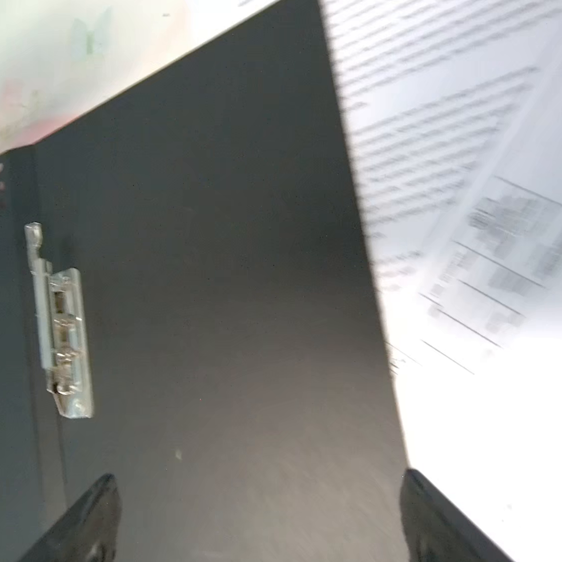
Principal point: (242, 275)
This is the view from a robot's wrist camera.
**Where does the metal clip lie, in inches, relative to the point between the gripper's closed fingertips? Use camera axes x right, y up, z backward.**
(-5.6, 2.1, -6.0)

